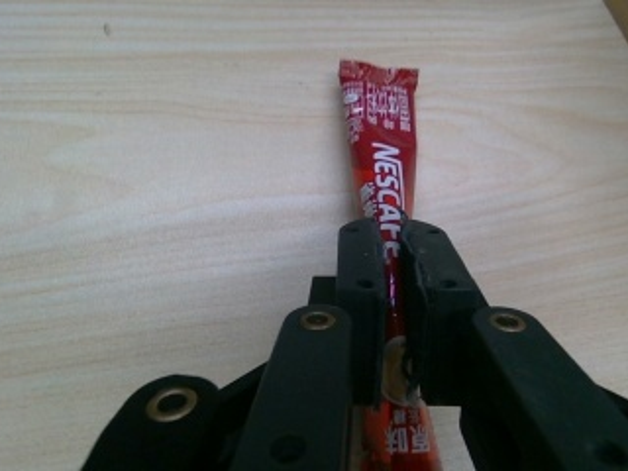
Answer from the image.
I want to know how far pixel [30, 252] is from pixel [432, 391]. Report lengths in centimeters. Estimated: 11 centimeters.
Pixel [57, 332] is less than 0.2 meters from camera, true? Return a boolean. true
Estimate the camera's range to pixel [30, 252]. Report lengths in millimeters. It's about 120 millimeters away.
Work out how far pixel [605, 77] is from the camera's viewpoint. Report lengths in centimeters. It's roughly 16 centimeters from the lens.
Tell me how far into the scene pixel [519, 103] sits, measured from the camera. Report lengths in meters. 0.15 meters from the camera.
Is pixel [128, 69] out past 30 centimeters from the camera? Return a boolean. false
